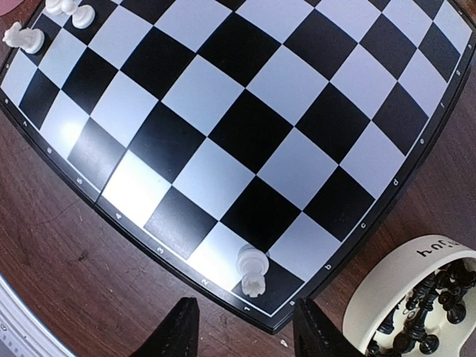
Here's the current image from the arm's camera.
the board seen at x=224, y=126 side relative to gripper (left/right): left
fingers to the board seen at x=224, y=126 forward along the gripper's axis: 6 centimeters
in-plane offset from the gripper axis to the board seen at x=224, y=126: left: 1 centimeter, up: 6 centimeters
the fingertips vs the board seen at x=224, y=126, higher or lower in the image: lower
